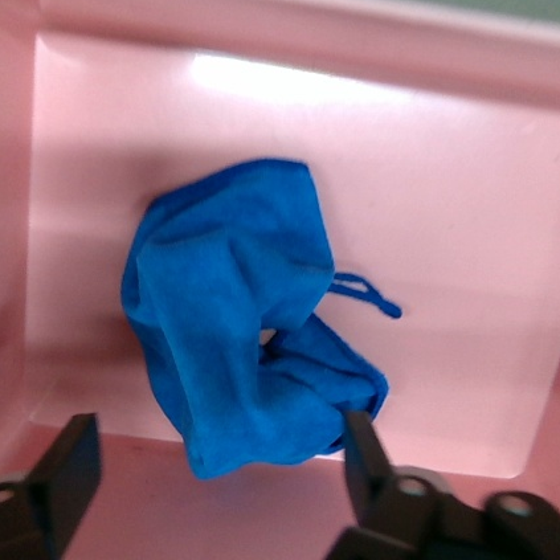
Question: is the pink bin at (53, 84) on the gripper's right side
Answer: No

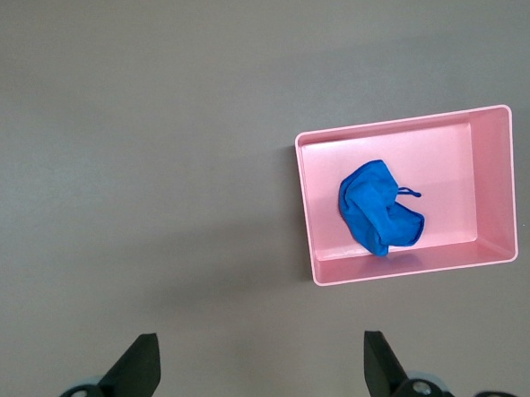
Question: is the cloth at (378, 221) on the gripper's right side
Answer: Yes

